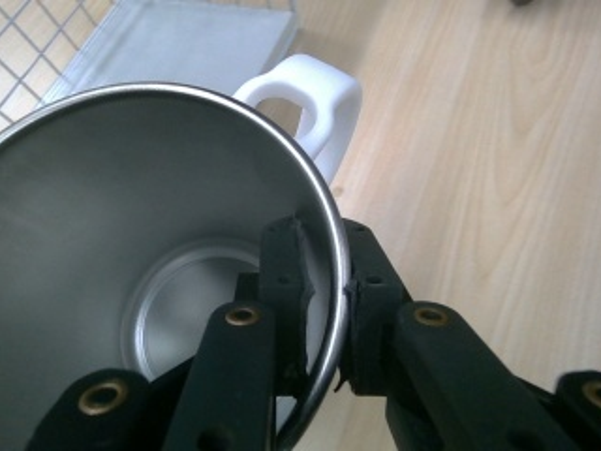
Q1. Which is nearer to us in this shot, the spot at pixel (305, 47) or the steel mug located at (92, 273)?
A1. The steel mug located at (92, 273)

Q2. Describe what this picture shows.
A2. A black gripper is holding the rim of an empty metal mug with a white handle, above a pale wood-grain surface with a wire grid and a flat whitish object near the top left.

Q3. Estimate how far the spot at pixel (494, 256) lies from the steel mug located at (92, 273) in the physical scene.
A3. 17.6 cm

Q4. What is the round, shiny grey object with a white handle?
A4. It is a metal mug, seen from above.

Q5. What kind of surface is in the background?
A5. It is a light, wood-grain surface.

